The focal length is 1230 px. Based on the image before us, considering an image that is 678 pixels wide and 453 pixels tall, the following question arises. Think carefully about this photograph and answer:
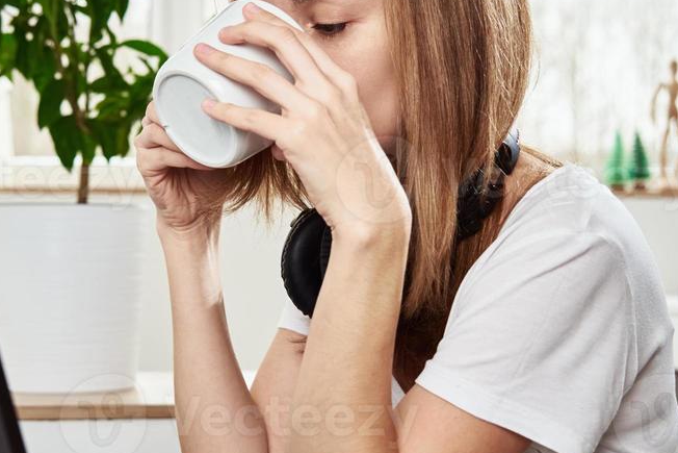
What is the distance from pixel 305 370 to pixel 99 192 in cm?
209

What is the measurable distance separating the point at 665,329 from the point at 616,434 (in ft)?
0.30

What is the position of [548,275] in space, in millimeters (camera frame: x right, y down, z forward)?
(147, 35, 901)

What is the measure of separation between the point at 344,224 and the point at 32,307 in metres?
1.14

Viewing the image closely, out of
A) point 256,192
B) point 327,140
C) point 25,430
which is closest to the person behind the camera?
point 327,140

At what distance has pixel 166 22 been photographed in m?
3.05

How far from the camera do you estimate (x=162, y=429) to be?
188cm

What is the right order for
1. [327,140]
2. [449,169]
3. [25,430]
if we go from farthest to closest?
[25,430], [449,169], [327,140]

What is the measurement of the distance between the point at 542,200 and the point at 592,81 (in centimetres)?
248

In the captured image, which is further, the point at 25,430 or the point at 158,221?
the point at 25,430

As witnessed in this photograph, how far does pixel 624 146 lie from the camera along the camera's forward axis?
3.35 metres

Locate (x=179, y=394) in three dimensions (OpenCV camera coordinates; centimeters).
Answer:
(-14, 15, 111)

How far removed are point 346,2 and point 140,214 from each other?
1.03 m

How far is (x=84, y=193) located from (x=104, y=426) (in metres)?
0.42

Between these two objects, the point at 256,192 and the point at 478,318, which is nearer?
the point at 478,318

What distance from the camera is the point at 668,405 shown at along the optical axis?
3.27 ft

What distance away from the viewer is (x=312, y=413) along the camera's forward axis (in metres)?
0.85

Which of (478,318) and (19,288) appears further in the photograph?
(19,288)

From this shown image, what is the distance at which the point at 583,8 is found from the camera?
338 centimetres

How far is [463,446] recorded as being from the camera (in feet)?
2.84

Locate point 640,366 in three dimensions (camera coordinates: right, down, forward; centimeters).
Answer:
(22, 10, 97)

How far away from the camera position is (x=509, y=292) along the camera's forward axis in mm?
899

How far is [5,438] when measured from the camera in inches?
20.0
